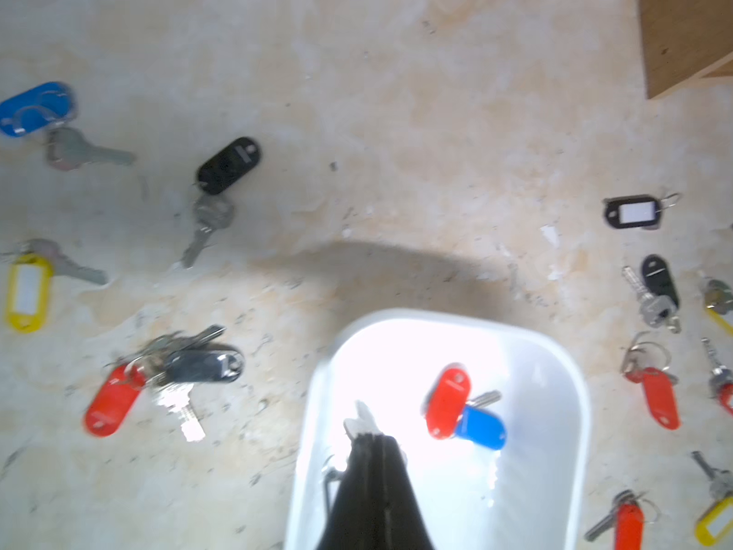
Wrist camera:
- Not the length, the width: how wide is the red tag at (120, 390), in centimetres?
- 2.3 centimetres, roughly.
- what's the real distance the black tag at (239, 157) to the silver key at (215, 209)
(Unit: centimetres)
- They're about 3.8 centimetres apart.
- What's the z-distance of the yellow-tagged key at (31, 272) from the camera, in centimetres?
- Its depth is about 20.1 centimetres.
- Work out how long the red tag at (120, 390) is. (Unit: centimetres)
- I'd say 4.1 centimetres.
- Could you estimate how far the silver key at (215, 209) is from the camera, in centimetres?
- It's roughly 21.5 centimetres from the lens.
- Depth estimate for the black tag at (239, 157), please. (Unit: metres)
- It's 0.214 metres away.
